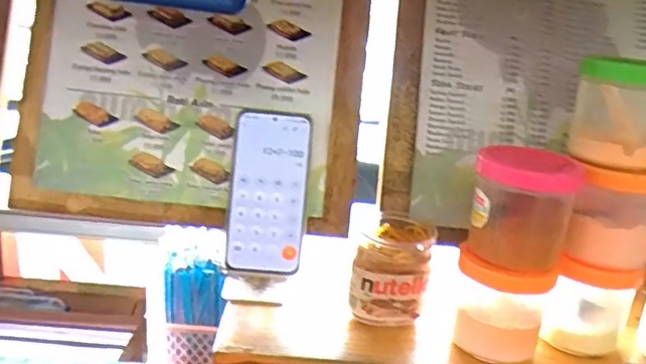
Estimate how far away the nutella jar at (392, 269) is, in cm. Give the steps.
Edge pixels: (402, 215), (378, 325)
Real size parallel to the image plane ~ 11.1 cm
Size in the image = sqrt((402 - 378)**2 + (325 - 215)**2) = 113 px
Focal length ~ 590 px
Depth = focal length * real size / size in the image = 590 * 11.1 / 113 = 58.0 cm
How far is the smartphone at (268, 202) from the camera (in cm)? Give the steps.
Edge pixels: (276, 111), (261, 274)
Real size parallel to the image plane ~ 16.4 cm
Size in the image = sqrt((276 - 261)**2 + (274 - 111)**2) = 164 px
Depth = focal length * real size / size in the image = 590 * 16.4 / 164 = 59.0 cm
